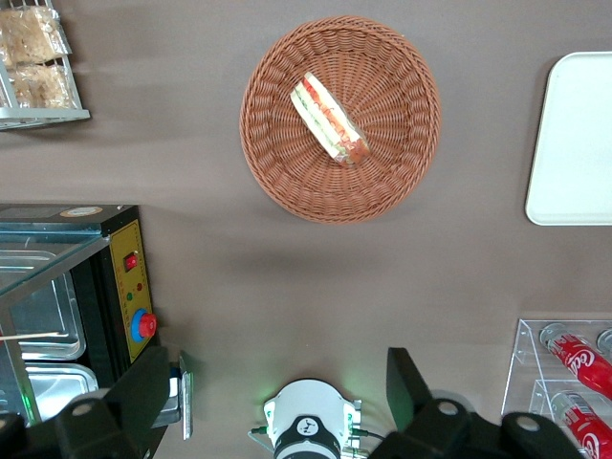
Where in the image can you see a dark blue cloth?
Not in view
Report the depth value at the surface at column 191, row 52.
57.1 cm
Give a pixel on the cream tray, and its distance along the optical axis in cm.
column 579, row 144, 59.0 cm
Tell me the distance from the viewpoint to the surface at column 562, row 268.
65.9 cm
Point to the round reddish-brown basket, then give the depth in cm.
column 403, row 106, 56.7 cm
